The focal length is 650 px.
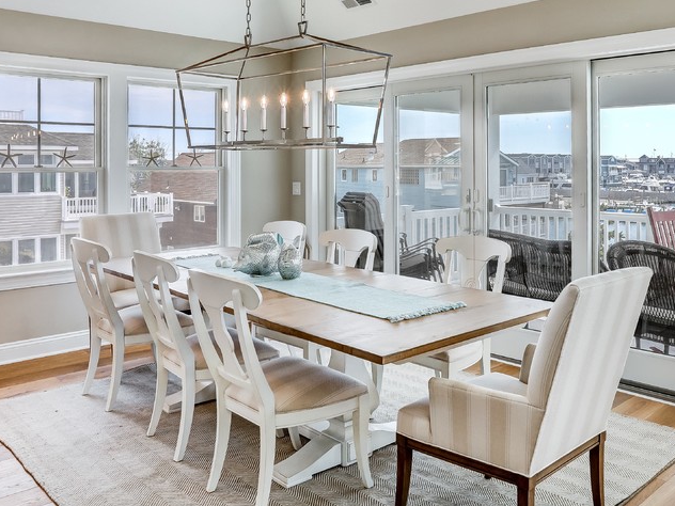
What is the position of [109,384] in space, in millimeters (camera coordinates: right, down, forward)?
(-1367, 796, 4148)

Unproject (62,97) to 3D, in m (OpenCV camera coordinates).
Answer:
(-1.97, -1.13, 4.92)

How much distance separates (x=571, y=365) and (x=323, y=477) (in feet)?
4.38

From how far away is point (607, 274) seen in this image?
1.93m

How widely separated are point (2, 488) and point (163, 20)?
3.54 m

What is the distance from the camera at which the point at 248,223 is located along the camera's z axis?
231 inches

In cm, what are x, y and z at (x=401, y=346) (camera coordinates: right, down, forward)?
(21, 31, 216)

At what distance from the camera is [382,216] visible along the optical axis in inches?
207

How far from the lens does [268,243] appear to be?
3.48 metres

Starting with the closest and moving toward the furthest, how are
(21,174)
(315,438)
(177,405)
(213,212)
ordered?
(315,438)
(177,405)
(21,174)
(213,212)

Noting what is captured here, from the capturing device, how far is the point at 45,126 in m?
4.87

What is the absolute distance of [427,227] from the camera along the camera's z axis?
4900mm

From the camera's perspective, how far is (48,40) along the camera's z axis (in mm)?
4727

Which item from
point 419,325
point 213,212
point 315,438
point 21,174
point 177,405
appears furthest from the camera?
point 213,212

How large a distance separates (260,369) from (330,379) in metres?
0.37

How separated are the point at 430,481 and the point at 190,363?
1.17 m

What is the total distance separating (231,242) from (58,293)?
1416 millimetres

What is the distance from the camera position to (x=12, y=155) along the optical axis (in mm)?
4739

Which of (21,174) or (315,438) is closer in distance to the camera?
(315,438)

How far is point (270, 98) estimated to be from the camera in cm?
588

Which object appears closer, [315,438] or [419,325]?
[419,325]

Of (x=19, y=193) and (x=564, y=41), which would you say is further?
(x=19, y=193)

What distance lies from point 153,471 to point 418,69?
3.19 metres
